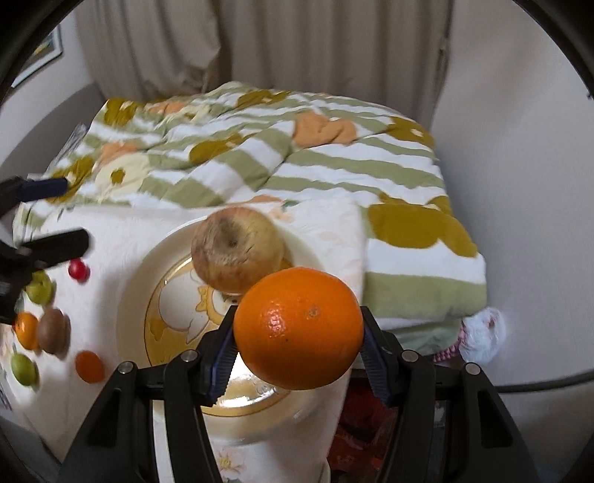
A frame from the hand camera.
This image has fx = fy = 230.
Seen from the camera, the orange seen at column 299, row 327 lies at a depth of 82 mm.
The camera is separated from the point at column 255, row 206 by 274 mm.
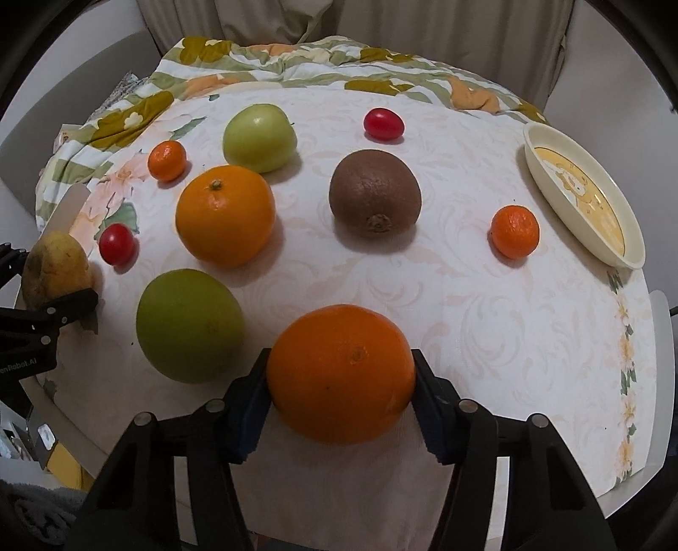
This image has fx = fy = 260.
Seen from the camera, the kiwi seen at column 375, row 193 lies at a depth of 123 mm.
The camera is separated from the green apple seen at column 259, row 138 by 141 mm.
